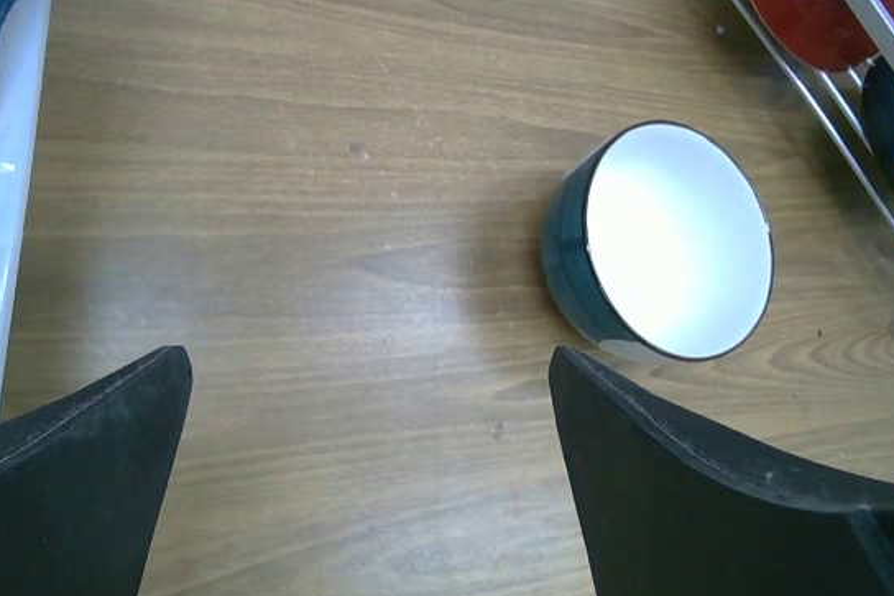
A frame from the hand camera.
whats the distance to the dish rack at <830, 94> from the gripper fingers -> ~39.4 centimeters
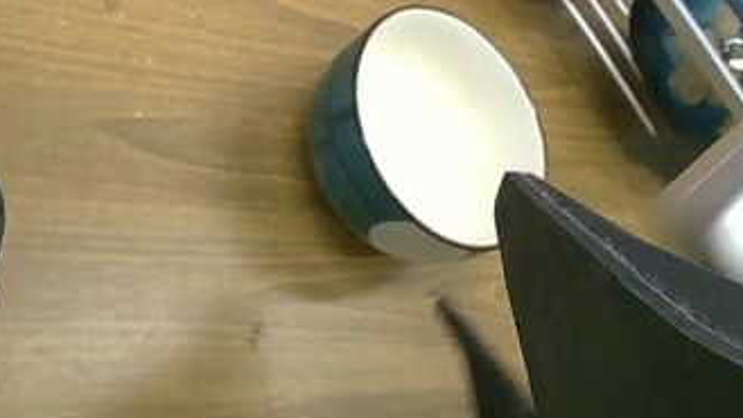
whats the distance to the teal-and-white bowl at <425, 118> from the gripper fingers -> ~29.4 centimeters
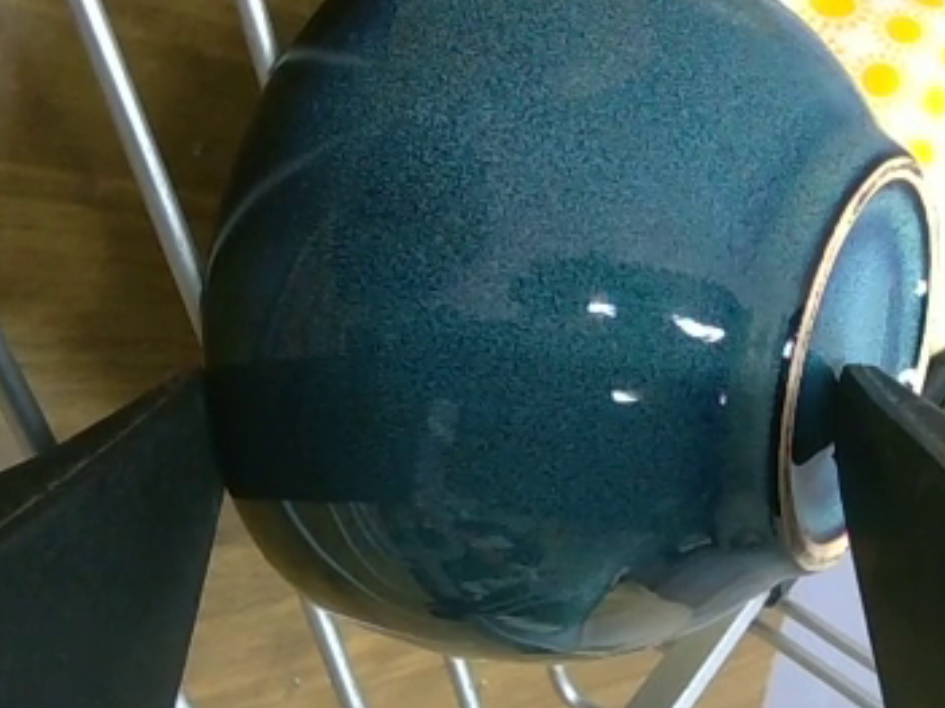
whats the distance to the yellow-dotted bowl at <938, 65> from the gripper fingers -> ~13.4 centimeters
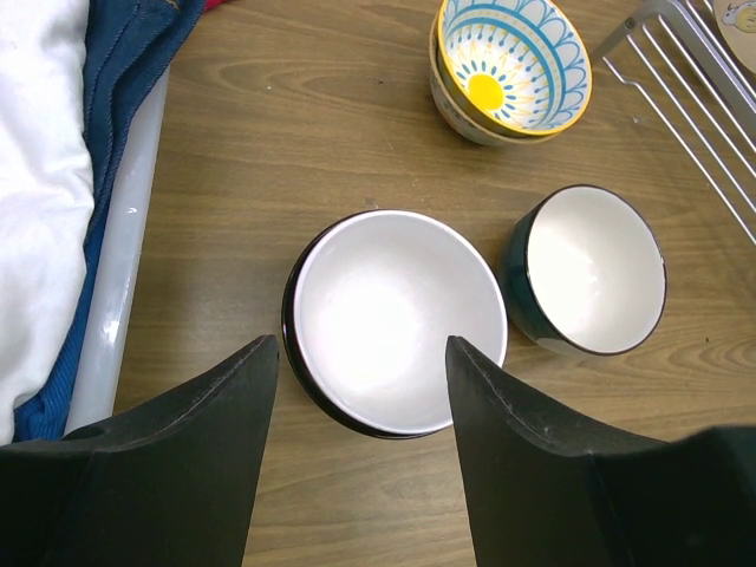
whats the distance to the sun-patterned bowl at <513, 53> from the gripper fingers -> ~31.1 centimeters
